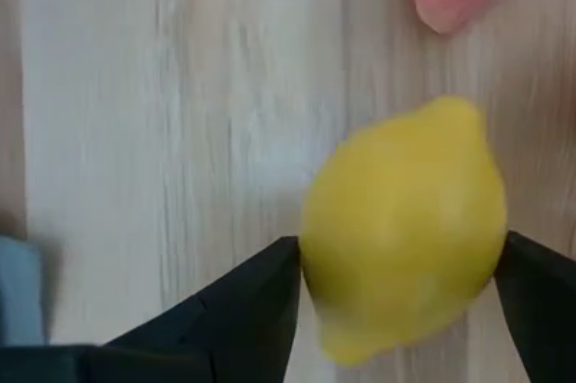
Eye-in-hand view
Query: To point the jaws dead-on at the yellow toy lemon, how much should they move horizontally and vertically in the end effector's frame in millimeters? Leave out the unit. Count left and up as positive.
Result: 0, 15
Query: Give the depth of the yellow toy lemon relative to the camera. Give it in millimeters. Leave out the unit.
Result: 90
